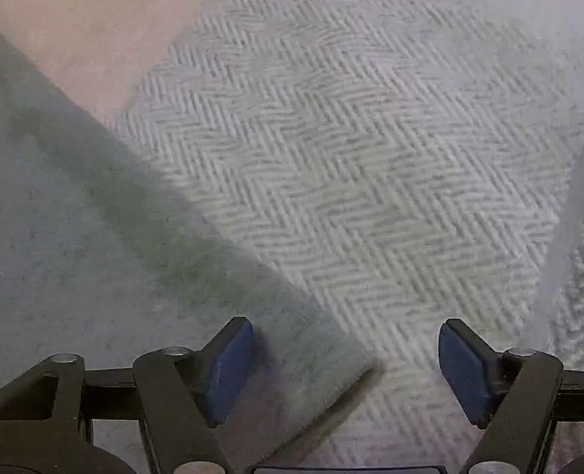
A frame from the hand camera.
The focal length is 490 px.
The spot at pixel <60, 313> nearer to the lens than the spot at pixel <348, 26>? Yes
distance from camera to the spot at pixel <61, 36>? Reply in plain English. The camera is separated from the spot at pixel <61, 36> by 315 mm.
how far behind the spot at pixel <121, 266>, depth-wise, is the spot at pixel <42, 166>? Reply in plain English. Depth-wise, the spot at pixel <42, 166> exceeds the spot at pixel <121, 266> by 38 mm.
90 mm: is the spot at pixel <328, 160> farther than that from the camera? Yes
What depth would a depth sensor at the camera report for the spot at pixel <448, 195>? Reply in plain English. The distance between the lens and the spot at pixel <448, 195> is 197 mm.
